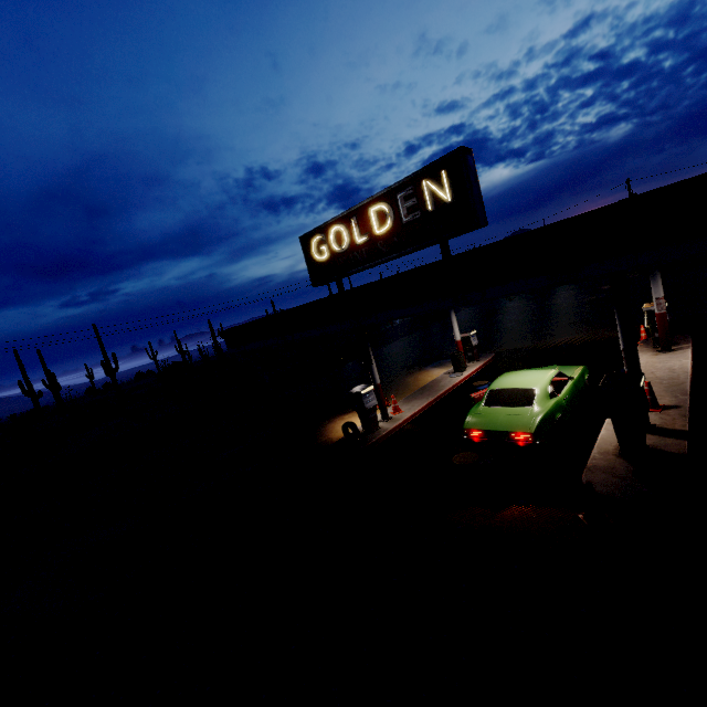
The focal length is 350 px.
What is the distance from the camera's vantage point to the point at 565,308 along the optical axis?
25.3 meters

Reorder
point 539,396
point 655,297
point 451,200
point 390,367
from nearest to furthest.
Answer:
point 451,200 → point 539,396 → point 655,297 → point 390,367

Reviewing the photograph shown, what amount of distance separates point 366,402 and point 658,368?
903 cm

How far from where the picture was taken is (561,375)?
9.77 meters

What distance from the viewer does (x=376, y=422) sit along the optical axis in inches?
476

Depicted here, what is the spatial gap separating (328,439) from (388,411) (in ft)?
8.32

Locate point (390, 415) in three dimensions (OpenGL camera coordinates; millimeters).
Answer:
(1374, -2317, -13125)

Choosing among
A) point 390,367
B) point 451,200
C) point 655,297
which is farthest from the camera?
point 390,367

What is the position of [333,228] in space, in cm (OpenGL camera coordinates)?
(-56, 344, -969)

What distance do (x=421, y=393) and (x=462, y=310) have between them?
1080 inches

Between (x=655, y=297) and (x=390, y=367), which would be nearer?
(x=655, y=297)

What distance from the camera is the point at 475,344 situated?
17.4 m

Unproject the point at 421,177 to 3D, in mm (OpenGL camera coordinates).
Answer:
(1461, 3789, -7602)

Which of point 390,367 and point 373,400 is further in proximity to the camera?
point 390,367

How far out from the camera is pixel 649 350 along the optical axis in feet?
41.2

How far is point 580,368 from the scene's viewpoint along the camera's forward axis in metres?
10.4

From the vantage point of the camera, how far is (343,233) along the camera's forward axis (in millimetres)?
9508

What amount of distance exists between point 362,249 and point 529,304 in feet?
87.8

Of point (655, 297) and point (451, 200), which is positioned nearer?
point (451, 200)

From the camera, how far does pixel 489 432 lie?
8.24 meters

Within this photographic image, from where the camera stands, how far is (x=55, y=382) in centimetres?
5734

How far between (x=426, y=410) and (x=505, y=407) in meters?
4.74

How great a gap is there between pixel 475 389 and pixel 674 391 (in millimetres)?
6080
